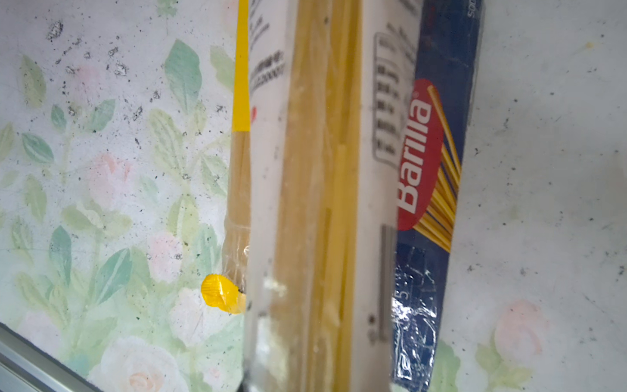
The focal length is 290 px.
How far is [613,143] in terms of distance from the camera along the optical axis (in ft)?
0.64

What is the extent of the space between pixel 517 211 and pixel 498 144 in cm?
4.6

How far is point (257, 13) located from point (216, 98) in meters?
0.17

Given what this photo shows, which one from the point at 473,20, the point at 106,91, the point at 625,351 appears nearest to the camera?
the point at 473,20

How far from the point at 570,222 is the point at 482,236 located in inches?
2.24

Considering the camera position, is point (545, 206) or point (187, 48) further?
point (187, 48)

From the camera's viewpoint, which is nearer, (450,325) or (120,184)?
(450,325)

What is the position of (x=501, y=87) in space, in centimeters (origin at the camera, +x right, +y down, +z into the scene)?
(13.1, -7.0, 20.2)

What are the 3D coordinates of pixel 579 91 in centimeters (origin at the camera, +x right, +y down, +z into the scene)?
(17.9, -6.6, 19.6)

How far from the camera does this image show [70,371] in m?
0.26

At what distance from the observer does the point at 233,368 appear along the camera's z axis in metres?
0.24

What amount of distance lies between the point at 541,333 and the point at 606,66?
0.573 feet

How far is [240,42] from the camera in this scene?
199 millimetres

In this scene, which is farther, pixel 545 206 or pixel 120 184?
pixel 120 184

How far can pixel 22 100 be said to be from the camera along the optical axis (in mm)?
251

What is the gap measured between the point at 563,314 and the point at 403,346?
0.12m

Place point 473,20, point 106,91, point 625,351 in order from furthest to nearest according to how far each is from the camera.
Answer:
1. point 106,91
2. point 625,351
3. point 473,20

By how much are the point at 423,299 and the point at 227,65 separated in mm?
211

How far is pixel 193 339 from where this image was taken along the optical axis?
23.9cm

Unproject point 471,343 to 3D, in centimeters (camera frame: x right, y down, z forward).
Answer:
(11.4, 10.0, 21.1)

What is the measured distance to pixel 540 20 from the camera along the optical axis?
19.7 cm

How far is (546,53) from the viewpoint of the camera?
0.648 ft

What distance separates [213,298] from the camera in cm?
21.0
